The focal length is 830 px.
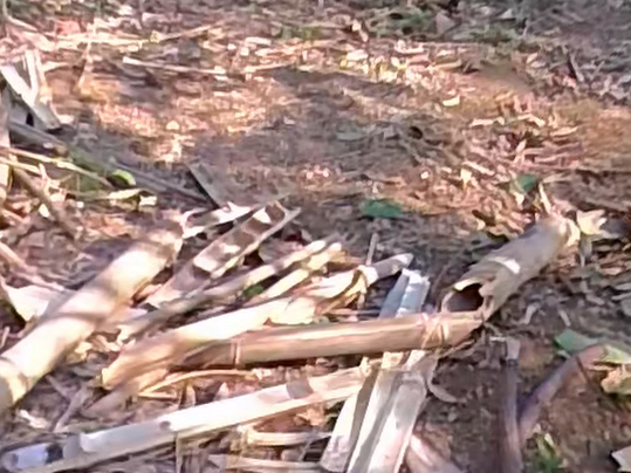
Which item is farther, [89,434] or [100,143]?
[100,143]

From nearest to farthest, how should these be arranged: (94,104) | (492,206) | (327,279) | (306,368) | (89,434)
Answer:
(89,434)
(306,368)
(327,279)
(492,206)
(94,104)

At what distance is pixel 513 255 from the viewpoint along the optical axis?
1.43m

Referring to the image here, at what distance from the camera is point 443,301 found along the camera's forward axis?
1.31m

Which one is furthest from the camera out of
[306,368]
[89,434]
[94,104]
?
[94,104]

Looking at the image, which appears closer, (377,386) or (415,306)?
(377,386)

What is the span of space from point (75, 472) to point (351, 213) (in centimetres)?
93.2

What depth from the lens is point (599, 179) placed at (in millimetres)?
2042

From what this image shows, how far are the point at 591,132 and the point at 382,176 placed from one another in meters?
0.71

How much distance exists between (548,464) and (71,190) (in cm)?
107.8

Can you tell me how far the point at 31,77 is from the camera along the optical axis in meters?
2.21

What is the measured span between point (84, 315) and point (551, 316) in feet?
2.47

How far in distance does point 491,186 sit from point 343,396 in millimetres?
1002

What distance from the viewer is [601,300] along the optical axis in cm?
149.3

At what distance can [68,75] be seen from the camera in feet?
7.62

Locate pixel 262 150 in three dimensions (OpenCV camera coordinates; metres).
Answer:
(-0.131, -0.214, 2.072)

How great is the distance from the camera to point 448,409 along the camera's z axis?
3.807 feet

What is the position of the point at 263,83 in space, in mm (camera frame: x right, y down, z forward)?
(-155, -460, 2510)

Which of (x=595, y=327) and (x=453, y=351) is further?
(x=595, y=327)

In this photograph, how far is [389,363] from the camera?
122.0 cm

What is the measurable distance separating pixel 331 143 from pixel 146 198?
574mm

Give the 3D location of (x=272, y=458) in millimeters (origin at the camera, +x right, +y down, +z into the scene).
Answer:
(-56, 284, 1068)

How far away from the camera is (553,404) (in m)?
1.17
